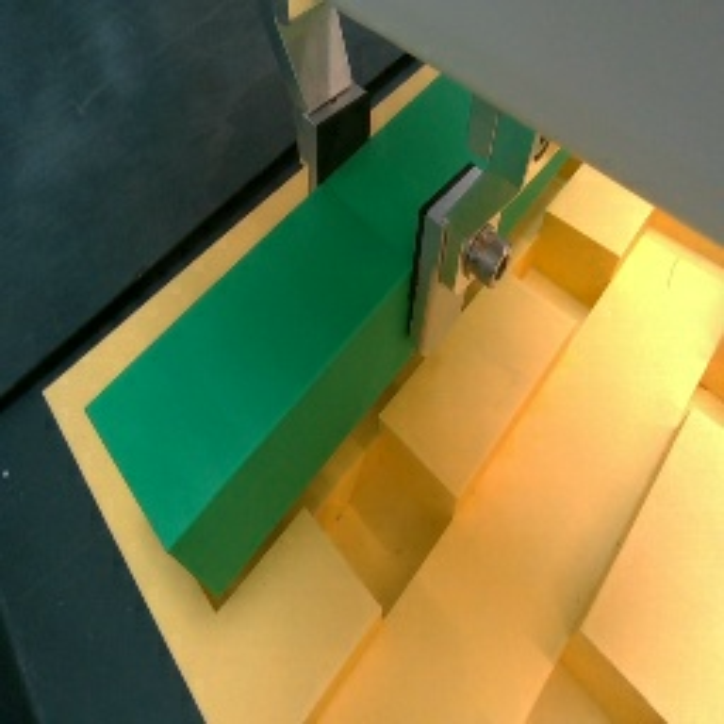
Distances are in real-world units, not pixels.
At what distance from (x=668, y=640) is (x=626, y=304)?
0.096 m

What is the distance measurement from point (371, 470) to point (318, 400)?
2.04 inches

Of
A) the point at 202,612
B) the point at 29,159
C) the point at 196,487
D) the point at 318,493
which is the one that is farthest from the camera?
the point at 29,159

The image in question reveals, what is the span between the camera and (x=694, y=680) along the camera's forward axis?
10.8cm

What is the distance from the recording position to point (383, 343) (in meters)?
0.135

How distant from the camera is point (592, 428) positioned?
150 millimetres

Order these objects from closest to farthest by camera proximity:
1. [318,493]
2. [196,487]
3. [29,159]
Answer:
[196,487]
[318,493]
[29,159]

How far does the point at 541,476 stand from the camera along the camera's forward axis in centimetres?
14.4

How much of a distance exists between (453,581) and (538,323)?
0.249 ft

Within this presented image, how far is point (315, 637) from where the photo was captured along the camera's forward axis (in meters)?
0.120

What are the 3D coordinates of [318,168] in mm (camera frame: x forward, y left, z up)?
(145, 12, 49)

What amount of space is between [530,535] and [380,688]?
57mm

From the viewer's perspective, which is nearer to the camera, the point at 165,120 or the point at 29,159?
the point at 29,159

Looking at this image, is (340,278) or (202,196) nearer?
(340,278)

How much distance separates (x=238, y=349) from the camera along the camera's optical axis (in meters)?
0.118

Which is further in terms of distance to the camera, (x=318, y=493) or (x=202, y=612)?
(x=318, y=493)

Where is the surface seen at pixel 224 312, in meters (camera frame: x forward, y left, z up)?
(0.122, 0.036, 0.011)

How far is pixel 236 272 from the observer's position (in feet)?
0.419

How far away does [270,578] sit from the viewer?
128 millimetres

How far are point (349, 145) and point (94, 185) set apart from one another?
0.566ft

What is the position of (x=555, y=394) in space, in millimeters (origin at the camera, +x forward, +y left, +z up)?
(157, -72, -8)

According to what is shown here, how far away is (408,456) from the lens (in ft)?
0.478

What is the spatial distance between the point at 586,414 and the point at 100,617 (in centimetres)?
19.6
